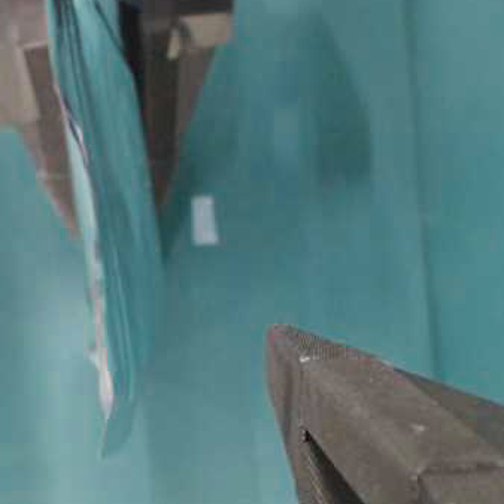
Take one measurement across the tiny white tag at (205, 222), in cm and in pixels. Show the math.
Actual span ~ 1.9 cm
Edges: (205, 196), (205, 245)
Span in the image = 245 - 196 = 49 px
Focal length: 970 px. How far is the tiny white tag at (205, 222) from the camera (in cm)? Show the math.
Depth = focal length * actual span / span in the image = 970 * 1.9 / 49 = 37.6 cm
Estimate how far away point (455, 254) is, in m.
0.38
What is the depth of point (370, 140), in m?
0.37
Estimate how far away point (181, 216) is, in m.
0.37
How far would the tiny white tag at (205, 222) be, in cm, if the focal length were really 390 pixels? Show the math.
Depth = focal length * actual span / span in the image = 390 * 1.9 / 49 = 15.1 cm
